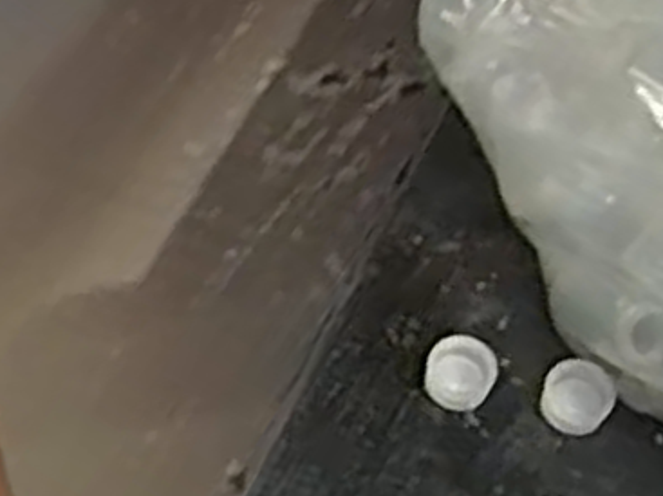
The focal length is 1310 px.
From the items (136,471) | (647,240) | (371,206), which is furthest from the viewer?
(371,206)

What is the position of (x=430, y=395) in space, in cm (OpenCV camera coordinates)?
(3.8, 5.6, 50.0)

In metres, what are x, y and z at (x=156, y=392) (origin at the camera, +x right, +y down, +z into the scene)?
(-0.185, 0.152, 1.398)

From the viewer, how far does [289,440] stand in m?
0.494

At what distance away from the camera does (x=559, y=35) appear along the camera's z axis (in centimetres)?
49.7

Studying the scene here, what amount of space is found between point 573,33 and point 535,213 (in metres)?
0.071

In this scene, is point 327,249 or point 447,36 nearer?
point 447,36

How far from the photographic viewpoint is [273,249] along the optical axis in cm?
154.6

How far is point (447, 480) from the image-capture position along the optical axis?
1.598 feet

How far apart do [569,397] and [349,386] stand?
0.084 m

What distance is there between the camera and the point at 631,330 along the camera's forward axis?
0.474m

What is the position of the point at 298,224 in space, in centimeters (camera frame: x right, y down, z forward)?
(-3.8, -2.8, 154.9)

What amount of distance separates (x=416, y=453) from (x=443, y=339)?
0.145 ft

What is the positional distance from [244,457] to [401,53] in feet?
1.965

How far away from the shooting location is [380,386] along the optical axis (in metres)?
0.502

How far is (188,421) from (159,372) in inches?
2.45

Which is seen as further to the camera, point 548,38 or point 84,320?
point 84,320

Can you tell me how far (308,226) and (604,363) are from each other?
1.057m

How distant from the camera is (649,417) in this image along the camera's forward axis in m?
0.496

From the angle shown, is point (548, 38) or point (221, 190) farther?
point (221, 190)

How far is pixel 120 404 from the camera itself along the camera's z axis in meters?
1.389

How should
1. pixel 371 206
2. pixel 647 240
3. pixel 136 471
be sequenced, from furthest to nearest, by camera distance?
pixel 371 206 > pixel 136 471 > pixel 647 240

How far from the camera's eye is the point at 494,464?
489 millimetres
